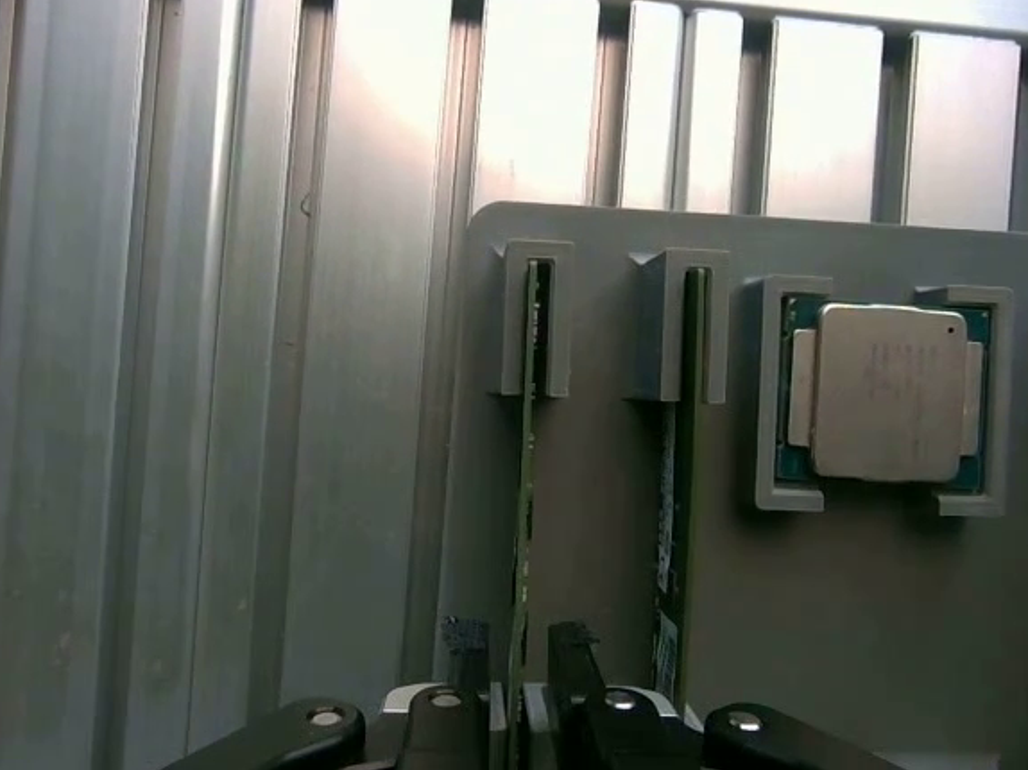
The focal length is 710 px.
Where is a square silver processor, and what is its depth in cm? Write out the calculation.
Location: (889, 362)
Edge pixels: (885, 481), (892, 307)
Span in pixels = sqrt((892 - 885)^2 + (481 - 307)^2) = 174 px
Physical span: about 4.3 cm
Depth = focal length * physical span / span in pixels = 710 * 4.3 / 174 = 17.5 cm
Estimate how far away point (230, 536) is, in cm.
18.2
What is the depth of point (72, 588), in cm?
18.0
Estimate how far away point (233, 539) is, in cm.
18.2
